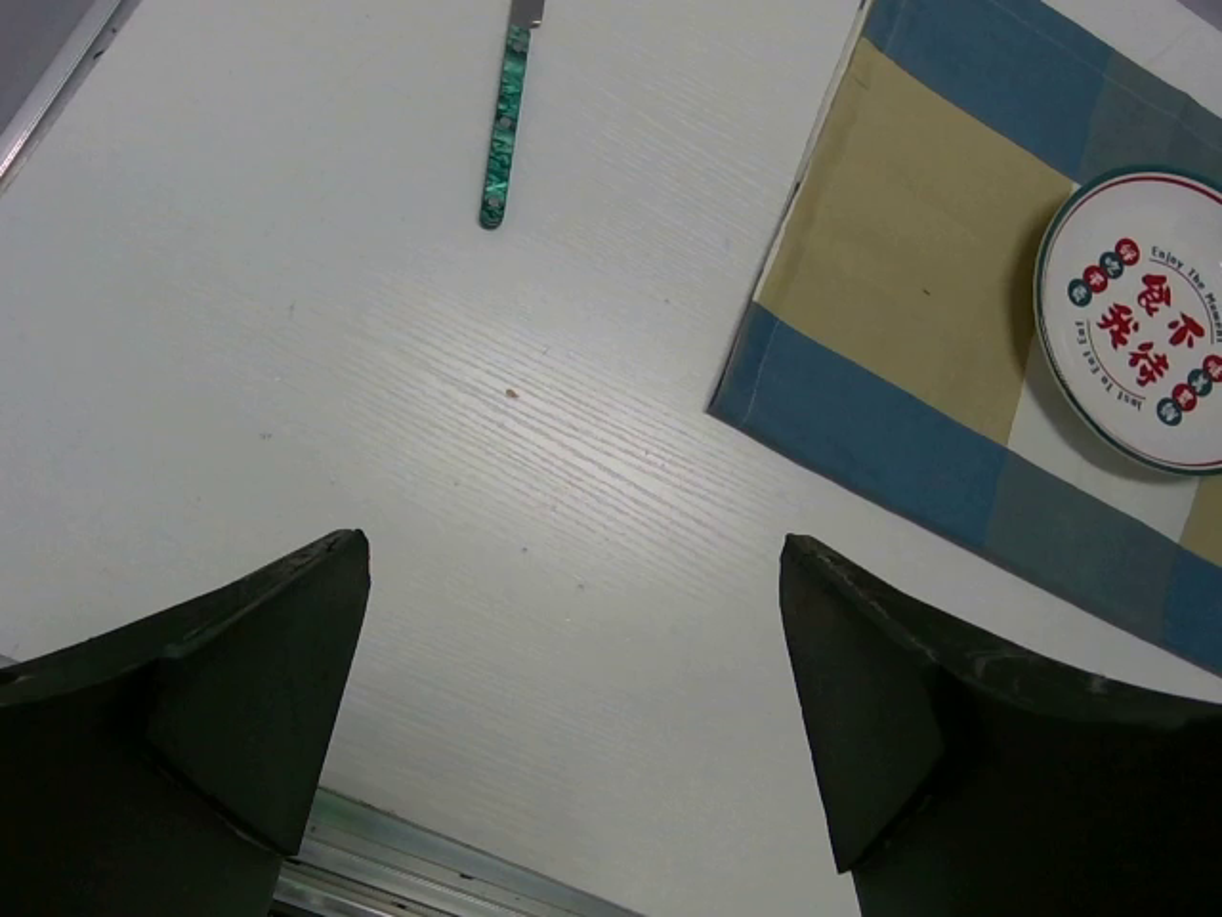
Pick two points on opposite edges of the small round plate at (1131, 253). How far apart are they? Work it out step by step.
Real size ≈ 18.5 cm
Opposite edges: (1128, 169), (1128, 453)
Apparent size = 453 − 169 = 284 px
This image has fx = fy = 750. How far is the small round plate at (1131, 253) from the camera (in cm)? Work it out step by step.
Distance = focal length × real size / apparent size = 750 × 18.5 / 284 = 48.9 cm
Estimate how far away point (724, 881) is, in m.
0.382
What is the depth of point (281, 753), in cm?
11.1
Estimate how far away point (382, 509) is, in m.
0.365
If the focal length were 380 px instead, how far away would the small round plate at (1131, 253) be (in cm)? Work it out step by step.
Distance = focal length × real size / apparent size = 380 × 18.5 / 284 = 24.8 cm
